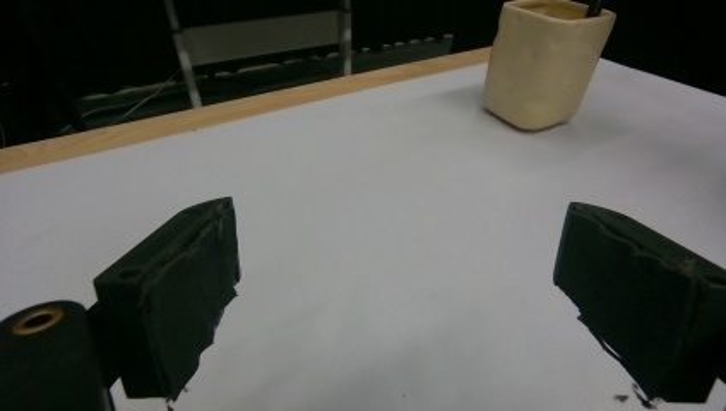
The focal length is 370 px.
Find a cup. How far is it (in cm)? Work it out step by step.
Position in the image: (543, 65)
Edges: (492, 51), (592, 77)
Apparent size = √((592 − 492)² + (77 − 51)²) = 103 px
Real size ≈ 10.1 cm
Distance = focal length × real size / apparent size = 370 × 10.1 / 103 = 36.3 cm
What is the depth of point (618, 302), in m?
0.08
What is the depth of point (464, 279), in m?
0.24
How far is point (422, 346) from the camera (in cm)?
20.3
